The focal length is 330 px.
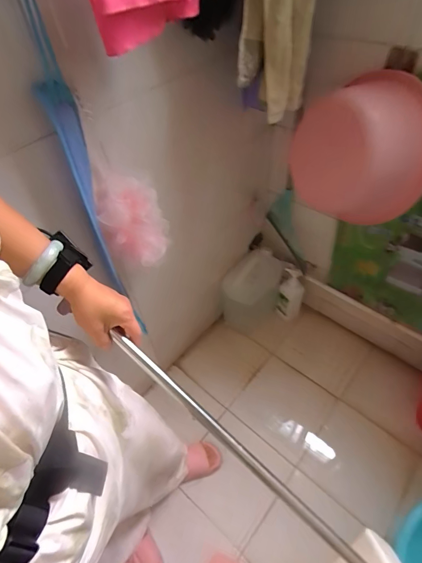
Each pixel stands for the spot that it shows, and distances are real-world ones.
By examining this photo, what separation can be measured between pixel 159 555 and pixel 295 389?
68.9cm

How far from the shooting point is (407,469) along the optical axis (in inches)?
43.41

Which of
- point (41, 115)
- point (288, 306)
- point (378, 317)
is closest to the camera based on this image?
point (41, 115)

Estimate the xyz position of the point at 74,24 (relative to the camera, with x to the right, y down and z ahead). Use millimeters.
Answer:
(-191, -358, 461)

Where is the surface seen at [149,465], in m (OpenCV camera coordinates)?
(-0.121, 0.363, 0.651)

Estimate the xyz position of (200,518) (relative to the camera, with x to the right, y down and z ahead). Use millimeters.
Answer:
(-32, 751, 1048)

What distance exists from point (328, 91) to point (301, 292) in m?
0.770

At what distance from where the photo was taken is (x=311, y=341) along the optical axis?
1.369m

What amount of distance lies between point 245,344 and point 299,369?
0.792ft

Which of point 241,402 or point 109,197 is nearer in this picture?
point 109,197

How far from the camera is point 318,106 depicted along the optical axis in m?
0.753

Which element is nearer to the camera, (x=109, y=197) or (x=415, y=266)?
(x=109, y=197)

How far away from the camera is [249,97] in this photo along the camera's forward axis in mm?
750

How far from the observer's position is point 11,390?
23.7 cm

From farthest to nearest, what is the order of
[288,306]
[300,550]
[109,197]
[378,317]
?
[288,306] > [378,317] > [300,550] > [109,197]

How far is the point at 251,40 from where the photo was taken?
0.615 meters

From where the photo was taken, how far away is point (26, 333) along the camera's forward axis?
0.271 meters

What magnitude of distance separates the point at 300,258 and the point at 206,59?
0.803 m

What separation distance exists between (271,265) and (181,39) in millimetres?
850

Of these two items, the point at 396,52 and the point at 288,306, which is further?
the point at 288,306

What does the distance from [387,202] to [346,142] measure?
216mm

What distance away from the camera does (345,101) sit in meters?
0.687

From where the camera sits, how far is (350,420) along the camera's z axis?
3.959 feet
